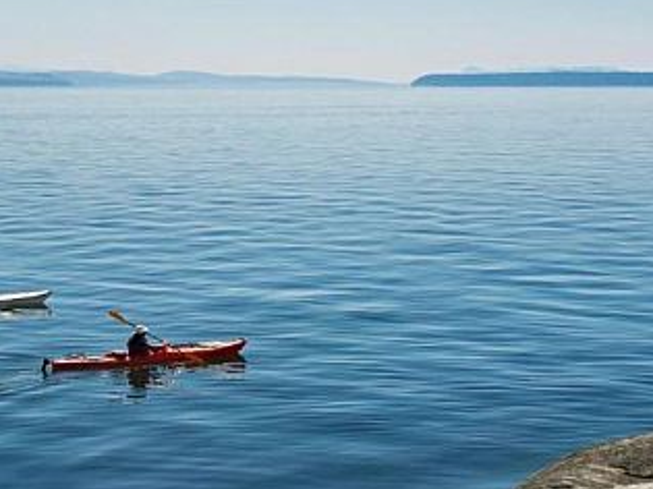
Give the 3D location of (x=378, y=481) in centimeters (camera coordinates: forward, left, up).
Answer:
(2921, -117, -548)

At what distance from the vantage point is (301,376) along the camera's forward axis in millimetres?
39124

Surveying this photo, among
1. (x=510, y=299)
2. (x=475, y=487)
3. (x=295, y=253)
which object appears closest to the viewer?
(x=475, y=487)

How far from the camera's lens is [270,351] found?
4254cm

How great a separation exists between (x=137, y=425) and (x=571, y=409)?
39.3 feet

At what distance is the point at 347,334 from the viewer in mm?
45046

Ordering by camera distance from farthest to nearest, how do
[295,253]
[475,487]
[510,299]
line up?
[295,253]
[510,299]
[475,487]

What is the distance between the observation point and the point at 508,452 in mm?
31432

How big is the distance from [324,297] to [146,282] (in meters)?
8.55

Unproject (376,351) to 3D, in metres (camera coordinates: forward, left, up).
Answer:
(42.36, -1.63, -3.58)

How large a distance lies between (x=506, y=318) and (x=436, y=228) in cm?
2514

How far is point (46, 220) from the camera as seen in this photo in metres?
76.3

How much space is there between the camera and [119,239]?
67.8 meters

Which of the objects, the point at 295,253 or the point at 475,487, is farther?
the point at 295,253

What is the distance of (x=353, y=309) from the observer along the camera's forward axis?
162ft

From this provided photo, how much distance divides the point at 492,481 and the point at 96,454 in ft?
32.4

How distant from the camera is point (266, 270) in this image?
58.3 m

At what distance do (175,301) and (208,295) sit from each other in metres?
1.88

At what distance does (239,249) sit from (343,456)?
34006 mm

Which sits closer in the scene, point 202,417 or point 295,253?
point 202,417

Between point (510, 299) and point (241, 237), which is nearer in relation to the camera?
point (510, 299)

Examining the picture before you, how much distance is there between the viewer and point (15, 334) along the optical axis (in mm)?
45430

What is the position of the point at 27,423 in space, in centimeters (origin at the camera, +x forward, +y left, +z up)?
(3416, 831, -502)
